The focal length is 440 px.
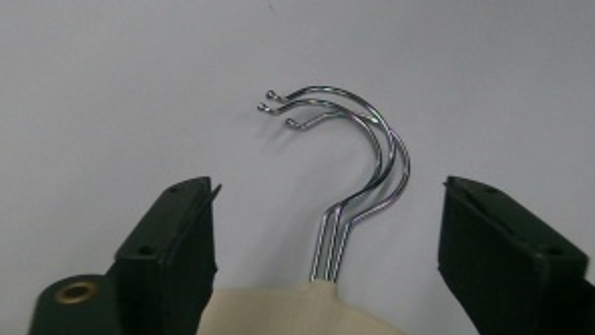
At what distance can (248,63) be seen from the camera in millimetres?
199

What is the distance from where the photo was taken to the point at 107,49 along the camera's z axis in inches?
7.89

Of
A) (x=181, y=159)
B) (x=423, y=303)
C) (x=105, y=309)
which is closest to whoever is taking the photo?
(x=105, y=309)

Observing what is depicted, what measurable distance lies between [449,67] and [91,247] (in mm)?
169

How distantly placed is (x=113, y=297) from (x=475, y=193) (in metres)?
0.071

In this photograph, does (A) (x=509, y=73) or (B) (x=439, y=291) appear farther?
(A) (x=509, y=73)

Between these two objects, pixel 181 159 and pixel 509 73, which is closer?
pixel 181 159

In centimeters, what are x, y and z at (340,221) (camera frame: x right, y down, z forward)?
(1.6, 2.0, 16.0)

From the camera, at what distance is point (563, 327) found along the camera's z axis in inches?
2.79

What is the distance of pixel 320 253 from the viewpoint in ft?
0.502

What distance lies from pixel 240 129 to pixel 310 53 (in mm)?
53

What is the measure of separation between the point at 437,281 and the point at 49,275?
0.133 metres

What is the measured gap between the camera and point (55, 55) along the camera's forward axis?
19.7cm

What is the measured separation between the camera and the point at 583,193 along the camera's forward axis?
0.170 m

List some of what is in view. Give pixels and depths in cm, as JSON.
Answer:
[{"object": "hooks", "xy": [378, 159], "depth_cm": 17.4}, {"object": "cream bar", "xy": [358, 329], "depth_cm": 13.7}]

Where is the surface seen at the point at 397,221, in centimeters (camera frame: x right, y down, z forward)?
(3.6, 2.0, 16.1)

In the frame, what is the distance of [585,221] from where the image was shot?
164 millimetres

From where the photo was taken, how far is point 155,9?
0.706 ft
